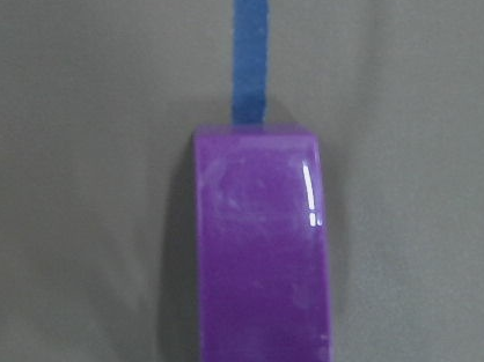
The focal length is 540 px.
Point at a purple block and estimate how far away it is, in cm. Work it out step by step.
Pixel: (263, 292)
Opposite edges: (199, 264), (325, 260)
Span in the image = √((325 - 199)² + (264 - 260)²) = 126 px
True span ≈ 3.0 cm
Distance = focal length × true span / span in the image = 540 × 3.0 / 126 = 12.9 cm
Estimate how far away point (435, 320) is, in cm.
16.5
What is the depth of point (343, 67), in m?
0.153
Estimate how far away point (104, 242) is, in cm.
15.7
